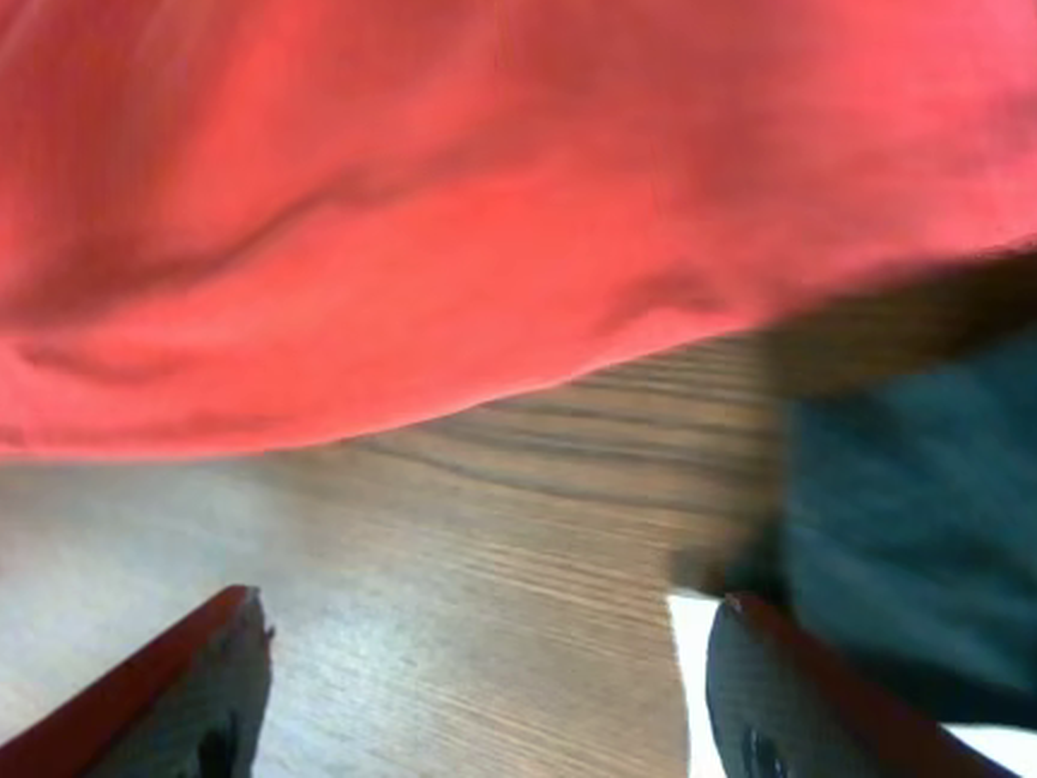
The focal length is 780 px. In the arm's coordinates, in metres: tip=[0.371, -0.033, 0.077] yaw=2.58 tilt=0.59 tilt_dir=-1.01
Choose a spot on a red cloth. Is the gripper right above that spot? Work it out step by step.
Red cloth: pixel (210, 181)
Where the gripper would land: (697, 441)
Offset right in the picture ≈ -0.153 m
Offset up in the picture ≈ 0.056 m
Picture right, in the arm's axes = (cos(yaw), sin(yaw)) = (cos(2.58), sin(2.58)) = (-0.846, 0.533)
Picture up, in the arm's axes = (-sin(yaw), cos(yaw)) = (-0.533, -0.846)
Move = offset right · picture right + offset up · picture up = -0.153 · (-0.846, 0.533) + 0.056 · (-0.533, -0.846) = (0.100, -0.129) m
Goal = tip + move = (0.371, -0.033) + (0.100, -0.129) = (0.471, -0.162) m
Distance to move = √(0.100² + (-0.129)²) = 0.163 m
Lined up (within 0.02 m)? 0.163 ≥ 0.02, so no
